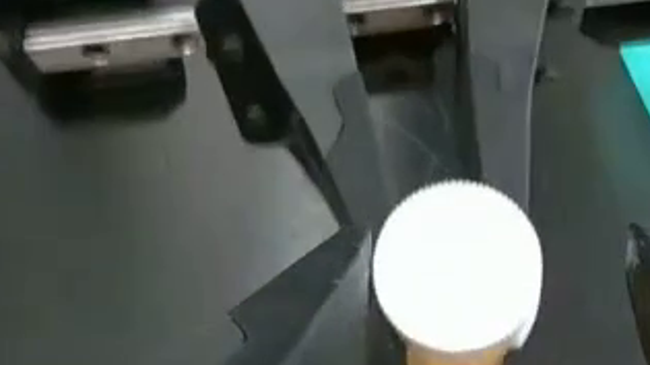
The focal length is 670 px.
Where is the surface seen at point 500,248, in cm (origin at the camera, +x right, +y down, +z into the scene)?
(2.7, 1.0, 10.0)

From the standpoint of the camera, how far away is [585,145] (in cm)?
37.1

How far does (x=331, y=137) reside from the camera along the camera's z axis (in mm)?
131

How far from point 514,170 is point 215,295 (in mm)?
217

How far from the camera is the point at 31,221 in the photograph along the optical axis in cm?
35.6

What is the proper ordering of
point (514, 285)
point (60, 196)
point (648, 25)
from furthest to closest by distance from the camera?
point (60, 196) → point (648, 25) → point (514, 285)

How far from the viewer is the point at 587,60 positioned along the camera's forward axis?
0.425m

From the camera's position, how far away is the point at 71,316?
12.49 inches

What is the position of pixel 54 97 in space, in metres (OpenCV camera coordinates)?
(-0.067, -0.022, 0.184)

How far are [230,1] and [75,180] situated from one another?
26.1 cm

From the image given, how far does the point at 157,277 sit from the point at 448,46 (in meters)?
0.200

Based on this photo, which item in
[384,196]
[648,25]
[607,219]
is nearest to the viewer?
[384,196]

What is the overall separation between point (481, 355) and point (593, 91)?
1.144 ft

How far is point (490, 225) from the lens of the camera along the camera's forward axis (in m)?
0.102

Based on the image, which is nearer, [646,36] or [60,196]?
[646,36]

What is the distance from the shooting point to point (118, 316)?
0.315 metres

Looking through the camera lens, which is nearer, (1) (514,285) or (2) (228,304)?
(1) (514,285)

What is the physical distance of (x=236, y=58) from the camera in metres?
0.153

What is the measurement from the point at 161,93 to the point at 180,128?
0.681 ft

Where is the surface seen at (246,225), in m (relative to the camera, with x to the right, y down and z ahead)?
(-0.036, 0.021, 0.345)

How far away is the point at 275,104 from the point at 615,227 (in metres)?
0.233

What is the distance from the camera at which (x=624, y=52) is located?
0.413m

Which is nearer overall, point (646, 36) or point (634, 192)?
point (646, 36)
